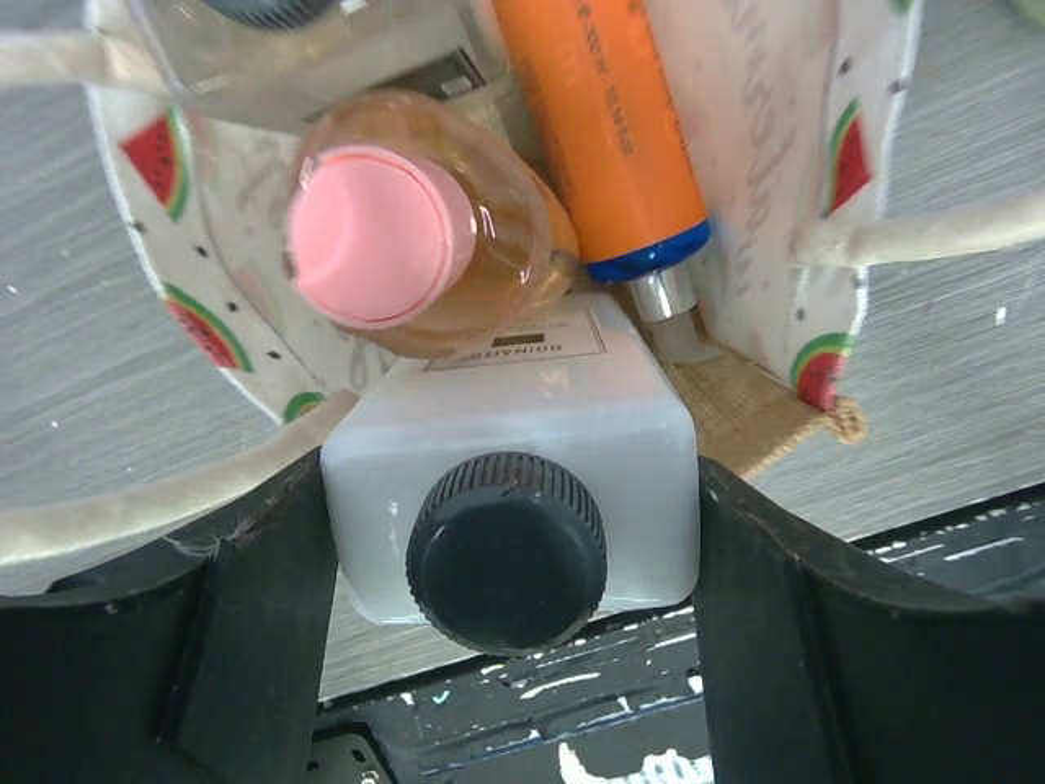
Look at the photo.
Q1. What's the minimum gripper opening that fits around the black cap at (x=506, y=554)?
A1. 3.4 centimetres

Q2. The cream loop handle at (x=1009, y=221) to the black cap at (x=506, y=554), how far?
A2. 11.6 centimetres

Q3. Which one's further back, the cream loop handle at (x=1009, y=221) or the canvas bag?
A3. the canvas bag

